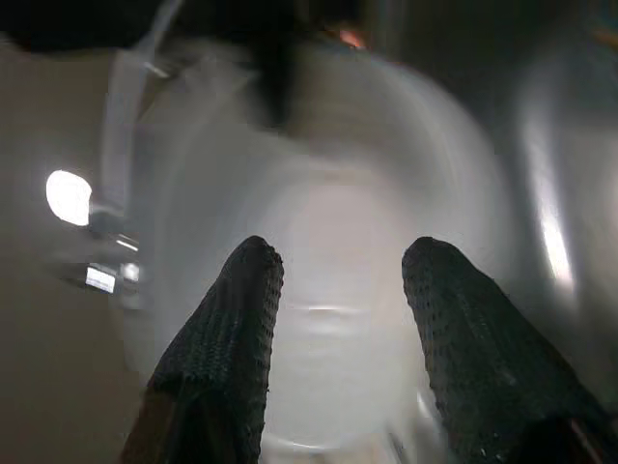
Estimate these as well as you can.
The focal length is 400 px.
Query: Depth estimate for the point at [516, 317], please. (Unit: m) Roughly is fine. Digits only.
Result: 0.07
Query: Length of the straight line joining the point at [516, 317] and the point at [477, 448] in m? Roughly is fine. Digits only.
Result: 0.02
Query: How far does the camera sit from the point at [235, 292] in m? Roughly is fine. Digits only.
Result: 0.07
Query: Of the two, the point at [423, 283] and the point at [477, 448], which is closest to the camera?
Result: point at [477, 448]
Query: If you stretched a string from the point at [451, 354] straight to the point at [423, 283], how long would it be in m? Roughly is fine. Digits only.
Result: 0.02
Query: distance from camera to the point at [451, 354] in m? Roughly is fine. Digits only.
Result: 0.07
